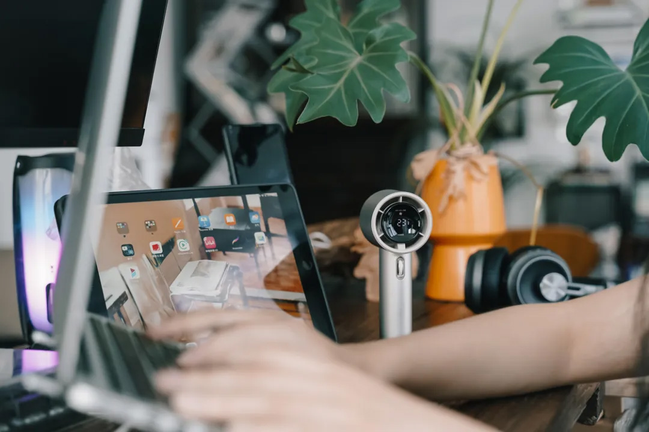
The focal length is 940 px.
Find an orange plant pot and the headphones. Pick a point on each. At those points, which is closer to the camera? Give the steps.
Orange plant pot: at (461, 227), depth ≈ 121.8 cm
Headphones: at (521, 278), depth ≈ 108.3 cm
Comparison: 108.3 < 121.8
Closer: headphones
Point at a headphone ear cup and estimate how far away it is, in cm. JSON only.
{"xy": [532, 273], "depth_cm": 108.3}
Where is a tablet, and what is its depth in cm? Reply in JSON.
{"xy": [205, 254], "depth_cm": 91.9}
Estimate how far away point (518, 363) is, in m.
0.864
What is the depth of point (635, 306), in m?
0.887
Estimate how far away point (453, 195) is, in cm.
121.7
